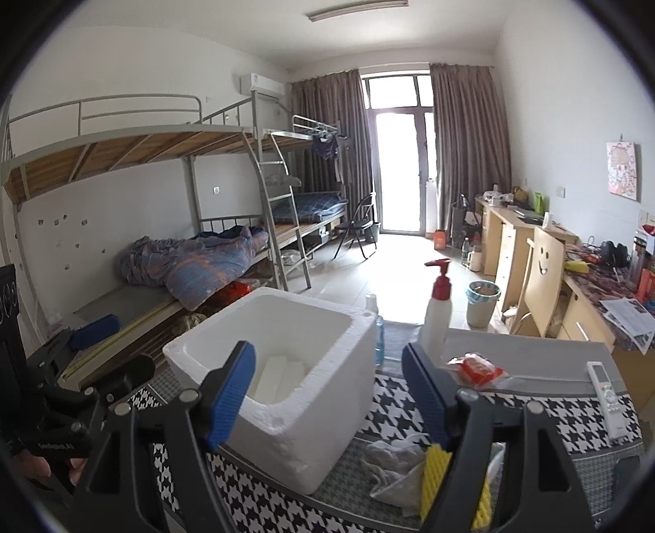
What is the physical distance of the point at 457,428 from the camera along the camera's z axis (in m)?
0.07

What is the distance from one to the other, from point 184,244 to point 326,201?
88.69 inches

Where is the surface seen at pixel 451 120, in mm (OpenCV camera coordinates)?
(1734, -2234, 2693)

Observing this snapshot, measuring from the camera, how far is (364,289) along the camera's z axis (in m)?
2.33

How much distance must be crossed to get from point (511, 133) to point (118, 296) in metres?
4.66

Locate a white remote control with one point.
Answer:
[606, 394]

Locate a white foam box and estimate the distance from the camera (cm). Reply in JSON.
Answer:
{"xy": [287, 369], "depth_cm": 32.8}

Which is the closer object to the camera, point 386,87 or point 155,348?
point 155,348

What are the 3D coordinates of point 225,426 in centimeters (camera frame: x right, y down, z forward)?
(-3.8, 5.4, 7.5)

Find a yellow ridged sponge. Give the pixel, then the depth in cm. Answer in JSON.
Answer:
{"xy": [434, 476], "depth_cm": 18.5}

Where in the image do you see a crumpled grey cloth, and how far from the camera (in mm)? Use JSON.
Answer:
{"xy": [393, 468], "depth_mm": 222}

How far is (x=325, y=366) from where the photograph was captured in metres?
0.20

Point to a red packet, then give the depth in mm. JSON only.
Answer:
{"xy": [475, 369], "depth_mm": 336}

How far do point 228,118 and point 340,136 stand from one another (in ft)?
5.25

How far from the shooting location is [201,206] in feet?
8.10

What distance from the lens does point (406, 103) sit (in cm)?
299.6

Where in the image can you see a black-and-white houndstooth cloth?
(565, 414)

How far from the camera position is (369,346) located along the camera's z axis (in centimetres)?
26.0

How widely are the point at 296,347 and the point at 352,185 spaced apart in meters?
3.71

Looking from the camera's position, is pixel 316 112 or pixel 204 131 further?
pixel 316 112

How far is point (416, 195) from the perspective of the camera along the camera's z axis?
3.55m

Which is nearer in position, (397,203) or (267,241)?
(267,241)

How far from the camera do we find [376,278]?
8.254 feet
